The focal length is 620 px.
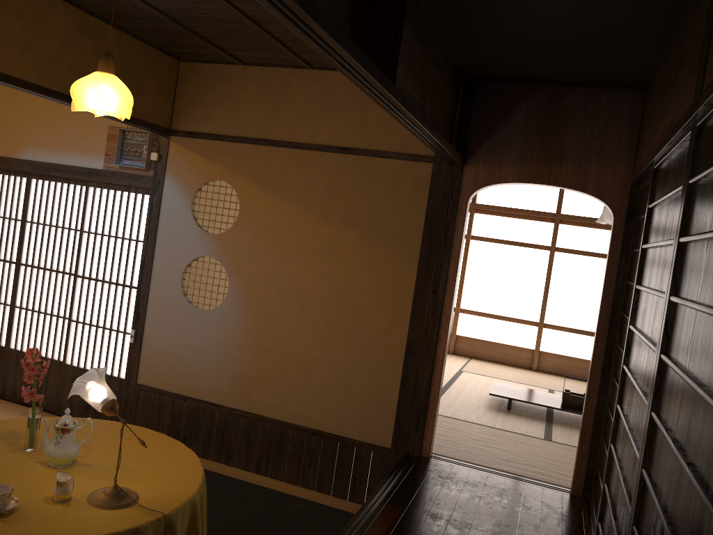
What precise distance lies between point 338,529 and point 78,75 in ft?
11.0

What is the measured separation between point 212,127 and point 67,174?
143 cm

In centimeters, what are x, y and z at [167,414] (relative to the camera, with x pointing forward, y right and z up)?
(487, -149, -130)

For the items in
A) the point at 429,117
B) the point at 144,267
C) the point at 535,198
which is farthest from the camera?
the point at 535,198

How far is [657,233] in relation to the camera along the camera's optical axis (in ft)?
8.61

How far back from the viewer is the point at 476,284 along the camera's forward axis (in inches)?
484

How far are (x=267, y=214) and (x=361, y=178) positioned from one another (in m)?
0.77

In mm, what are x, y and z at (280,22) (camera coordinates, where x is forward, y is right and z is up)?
(3609, -446, 1327)

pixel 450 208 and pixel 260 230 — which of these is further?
pixel 260 230

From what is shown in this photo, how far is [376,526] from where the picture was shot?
313 cm

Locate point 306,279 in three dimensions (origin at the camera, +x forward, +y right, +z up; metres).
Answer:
(4.52, -0.37, -0.22)

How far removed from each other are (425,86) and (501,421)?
330 centimetres

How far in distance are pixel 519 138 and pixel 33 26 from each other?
304 centimetres

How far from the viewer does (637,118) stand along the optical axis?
12.6 feet

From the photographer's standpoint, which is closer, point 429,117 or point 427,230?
point 429,117

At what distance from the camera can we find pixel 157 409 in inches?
193

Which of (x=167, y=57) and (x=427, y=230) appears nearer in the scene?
(x=427, y=230)

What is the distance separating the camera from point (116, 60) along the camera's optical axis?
167 inches

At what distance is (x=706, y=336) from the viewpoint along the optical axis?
1.54 m

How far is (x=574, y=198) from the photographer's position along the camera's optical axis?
12006 mm

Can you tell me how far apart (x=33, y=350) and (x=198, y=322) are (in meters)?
1.96

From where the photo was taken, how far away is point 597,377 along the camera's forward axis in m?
3.89

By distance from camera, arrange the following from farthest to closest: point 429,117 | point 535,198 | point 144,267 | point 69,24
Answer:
point 535,198
point 144,267
point 69,24
point 429,117
